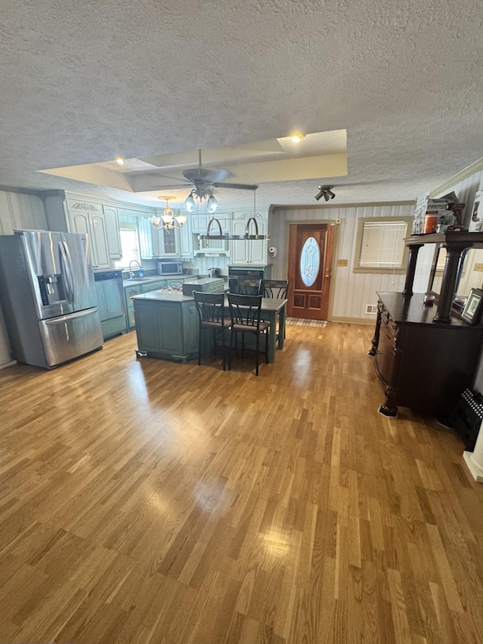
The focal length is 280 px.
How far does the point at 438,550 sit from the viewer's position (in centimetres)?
149

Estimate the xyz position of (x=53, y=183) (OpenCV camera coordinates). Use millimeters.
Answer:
(-2369, -1739, 3516)

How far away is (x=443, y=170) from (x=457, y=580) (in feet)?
11.4

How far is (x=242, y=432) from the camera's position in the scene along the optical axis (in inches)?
95.8

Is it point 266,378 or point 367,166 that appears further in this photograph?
point 266,378

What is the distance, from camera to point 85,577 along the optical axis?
1339 millimetres

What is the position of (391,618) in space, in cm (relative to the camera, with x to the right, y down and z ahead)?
(65, 129, 121)

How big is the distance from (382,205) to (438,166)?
8.52 feet

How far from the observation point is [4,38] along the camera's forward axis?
3.54 ft

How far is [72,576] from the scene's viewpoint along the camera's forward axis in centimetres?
134

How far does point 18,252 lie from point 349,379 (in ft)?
14.0

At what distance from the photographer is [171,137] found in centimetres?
213

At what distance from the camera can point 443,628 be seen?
1175 millimetres

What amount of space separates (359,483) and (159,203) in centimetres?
561

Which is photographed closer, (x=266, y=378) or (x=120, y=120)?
(x=120, y=120)

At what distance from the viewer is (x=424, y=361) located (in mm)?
2481

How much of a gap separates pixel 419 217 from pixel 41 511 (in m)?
4.42

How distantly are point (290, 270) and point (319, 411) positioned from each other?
3954 millimetres

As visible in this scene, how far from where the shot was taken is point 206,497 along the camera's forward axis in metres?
1.79

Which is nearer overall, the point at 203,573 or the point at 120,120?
the point at 203,573

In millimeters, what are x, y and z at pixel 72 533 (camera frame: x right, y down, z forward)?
(-966, 1205, 1556)

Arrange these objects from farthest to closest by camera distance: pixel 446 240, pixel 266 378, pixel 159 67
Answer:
pixel 266 378, pixel 446 240, pixel 159 67

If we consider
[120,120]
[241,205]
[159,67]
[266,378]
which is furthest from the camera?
[241,205]
